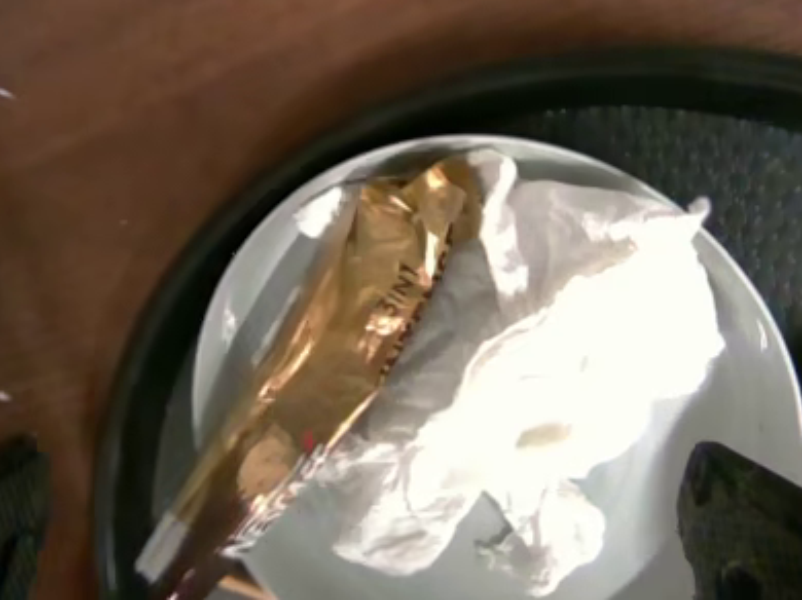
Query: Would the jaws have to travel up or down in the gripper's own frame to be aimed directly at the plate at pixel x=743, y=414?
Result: down
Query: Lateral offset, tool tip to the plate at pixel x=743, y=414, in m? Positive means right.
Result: 0.111
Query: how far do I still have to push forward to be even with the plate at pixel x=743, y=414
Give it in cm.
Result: 8.2
